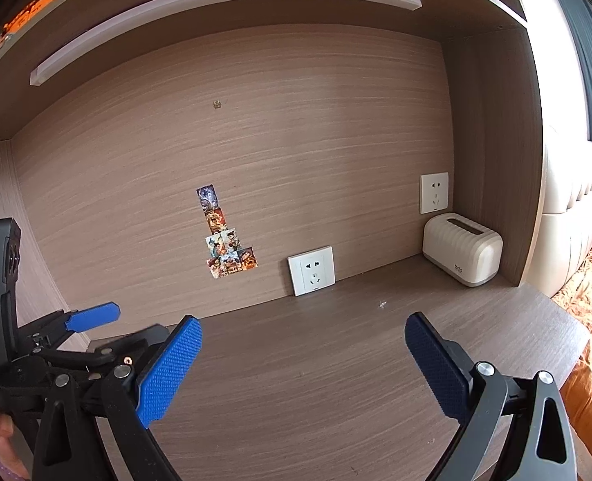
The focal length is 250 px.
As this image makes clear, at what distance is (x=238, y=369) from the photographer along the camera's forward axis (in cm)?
33.4

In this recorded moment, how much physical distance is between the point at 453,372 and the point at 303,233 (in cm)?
39.0

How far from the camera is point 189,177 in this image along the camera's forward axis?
0.361m

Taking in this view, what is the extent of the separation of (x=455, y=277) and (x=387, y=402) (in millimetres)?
297

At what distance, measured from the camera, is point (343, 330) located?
0.379 metres

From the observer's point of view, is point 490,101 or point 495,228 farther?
point 495,228

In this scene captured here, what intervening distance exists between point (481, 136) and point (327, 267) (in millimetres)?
419

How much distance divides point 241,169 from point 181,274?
8.35 inches

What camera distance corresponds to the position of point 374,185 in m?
0.444

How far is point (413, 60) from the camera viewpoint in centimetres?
36.1

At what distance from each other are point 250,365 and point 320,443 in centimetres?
16.5

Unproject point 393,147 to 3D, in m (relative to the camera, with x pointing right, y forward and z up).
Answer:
(0.182, 0.424, 0.175)

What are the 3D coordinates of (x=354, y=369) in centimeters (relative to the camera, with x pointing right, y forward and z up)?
(7.9, 30.6, -17.7)

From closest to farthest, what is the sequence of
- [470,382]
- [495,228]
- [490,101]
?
[470,382], [490,101], [495,228]

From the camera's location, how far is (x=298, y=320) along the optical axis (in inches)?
16.50

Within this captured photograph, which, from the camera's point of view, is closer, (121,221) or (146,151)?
(146,151)

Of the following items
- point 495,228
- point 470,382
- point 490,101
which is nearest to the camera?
point 470,382

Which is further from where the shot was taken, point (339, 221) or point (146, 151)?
point (339, 221)

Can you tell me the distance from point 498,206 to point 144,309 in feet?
2.412

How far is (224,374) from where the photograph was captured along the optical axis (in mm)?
329

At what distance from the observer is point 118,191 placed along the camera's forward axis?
33.3 centimetres

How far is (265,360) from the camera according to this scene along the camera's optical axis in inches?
13.61

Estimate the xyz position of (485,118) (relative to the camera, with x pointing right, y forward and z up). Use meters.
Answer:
(0.366, 0.340, 0.242)
